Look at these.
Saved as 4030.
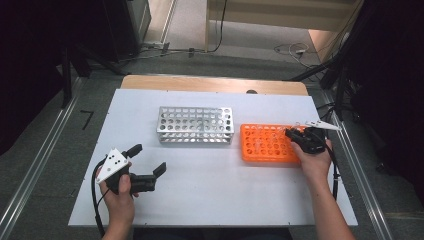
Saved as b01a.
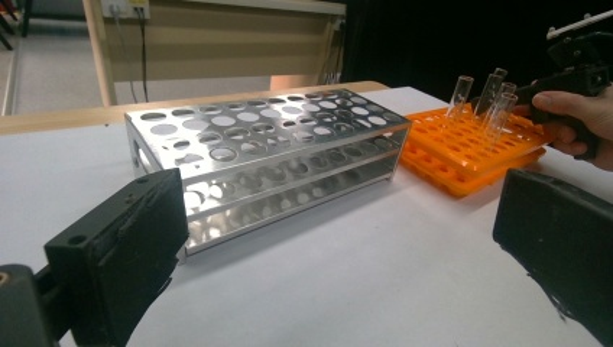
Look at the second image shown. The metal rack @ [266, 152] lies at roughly 22.6 cm from the camera.
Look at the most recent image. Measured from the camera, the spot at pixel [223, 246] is 24.2 cm away.
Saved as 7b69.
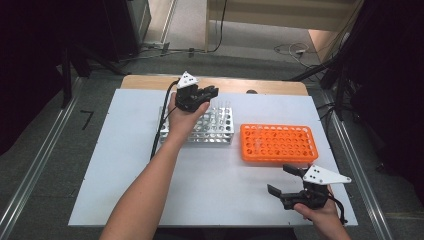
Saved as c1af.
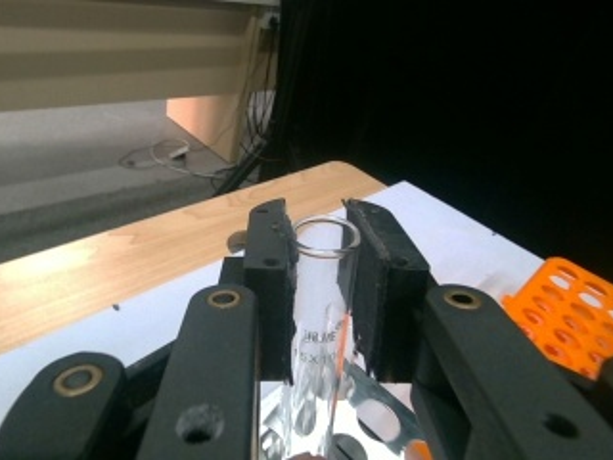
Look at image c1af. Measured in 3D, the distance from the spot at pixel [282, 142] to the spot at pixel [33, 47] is 80.3 cm.
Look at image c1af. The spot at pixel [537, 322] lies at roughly 30.5 cm from the camera.
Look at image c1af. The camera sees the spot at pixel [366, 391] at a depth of 18.7 cm.
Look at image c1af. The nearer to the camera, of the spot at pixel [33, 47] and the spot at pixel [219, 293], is the spot at pixel [219, 293].
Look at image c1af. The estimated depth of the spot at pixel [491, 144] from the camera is 109.2 cm.
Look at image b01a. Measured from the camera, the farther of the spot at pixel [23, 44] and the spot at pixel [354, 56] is the spot at pixel [23, 44].
